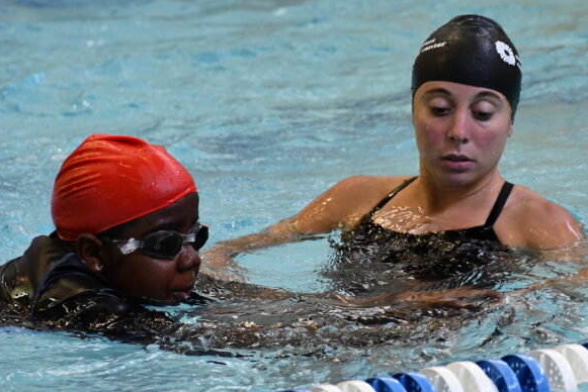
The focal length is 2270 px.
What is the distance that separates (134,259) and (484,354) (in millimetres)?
1272

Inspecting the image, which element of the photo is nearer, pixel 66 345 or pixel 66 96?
pixel 66 345

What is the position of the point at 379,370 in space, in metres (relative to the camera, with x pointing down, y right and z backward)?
(0.58, 0.28, -7.52)

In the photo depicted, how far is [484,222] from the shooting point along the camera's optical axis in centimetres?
911

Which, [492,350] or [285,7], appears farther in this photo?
[285,7]

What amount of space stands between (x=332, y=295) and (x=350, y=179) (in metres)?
1.67

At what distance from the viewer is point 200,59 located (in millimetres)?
17283

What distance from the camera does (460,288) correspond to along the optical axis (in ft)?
27.8

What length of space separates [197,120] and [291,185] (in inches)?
94.0

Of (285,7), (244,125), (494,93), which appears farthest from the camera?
(285,7)

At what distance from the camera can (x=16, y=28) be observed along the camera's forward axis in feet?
60.8

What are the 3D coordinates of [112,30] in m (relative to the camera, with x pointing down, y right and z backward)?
(-1.36, -1.49, -18.67)

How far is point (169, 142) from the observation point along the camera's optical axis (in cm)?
1419

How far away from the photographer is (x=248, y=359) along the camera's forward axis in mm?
7506

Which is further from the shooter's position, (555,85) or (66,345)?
(555,85)

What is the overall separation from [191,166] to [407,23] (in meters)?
5.35

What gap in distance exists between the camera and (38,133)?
1447 cm

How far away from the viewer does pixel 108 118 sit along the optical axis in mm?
15069

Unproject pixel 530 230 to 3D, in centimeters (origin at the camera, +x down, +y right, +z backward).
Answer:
(14, 94, -898)

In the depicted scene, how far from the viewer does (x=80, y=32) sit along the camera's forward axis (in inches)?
731

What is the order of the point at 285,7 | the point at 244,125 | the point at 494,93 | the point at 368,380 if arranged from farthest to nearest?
1. the point at 285,7
2. the point at 244,125
3. the point at 494,93
4. the point at 368,380

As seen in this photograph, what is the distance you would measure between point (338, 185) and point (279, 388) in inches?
116

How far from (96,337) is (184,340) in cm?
28
